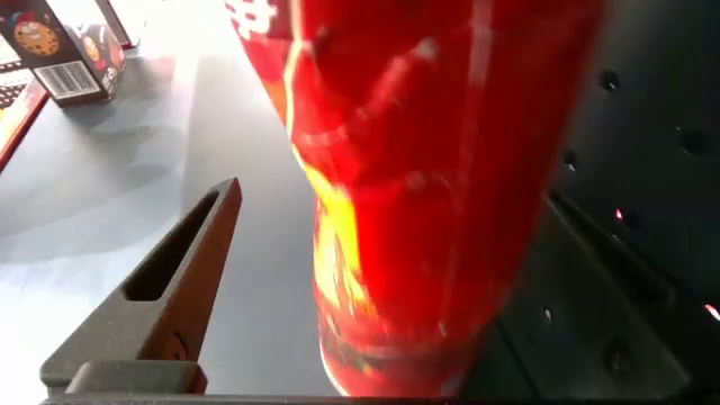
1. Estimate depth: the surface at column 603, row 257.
8.7 centimetres
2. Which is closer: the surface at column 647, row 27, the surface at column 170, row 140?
the surface at column 647, row 27
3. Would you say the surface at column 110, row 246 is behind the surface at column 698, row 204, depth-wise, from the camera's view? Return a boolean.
true
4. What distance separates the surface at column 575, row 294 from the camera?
9.2 centimetres
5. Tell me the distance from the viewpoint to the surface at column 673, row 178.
8.0 centimetres
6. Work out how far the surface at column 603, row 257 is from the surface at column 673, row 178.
2.2 centimetres
